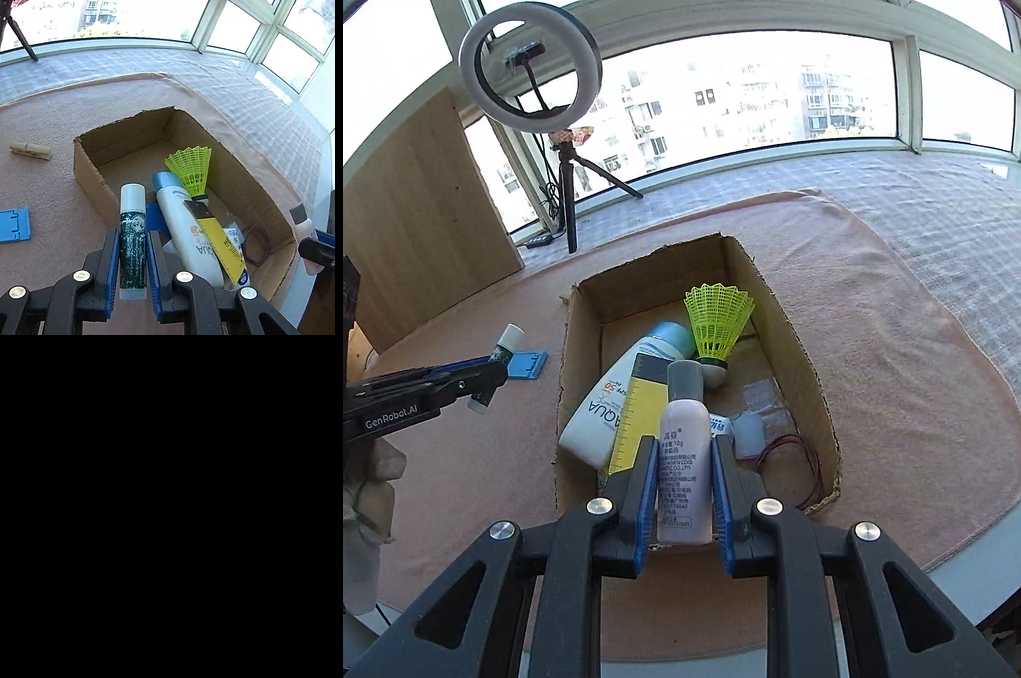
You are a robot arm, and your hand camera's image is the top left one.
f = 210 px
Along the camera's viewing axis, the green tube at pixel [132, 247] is 107 millimetres out.
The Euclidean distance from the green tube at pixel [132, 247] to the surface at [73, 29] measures 610 millimetres.
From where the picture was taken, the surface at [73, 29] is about 461 millimetres away.
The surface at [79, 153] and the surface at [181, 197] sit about 113 millimetres from each other.
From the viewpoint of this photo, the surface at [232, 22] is 946 millimetres away.
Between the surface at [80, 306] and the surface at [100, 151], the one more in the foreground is the surface at [80, 306].
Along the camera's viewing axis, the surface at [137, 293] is 100 millimetres out.
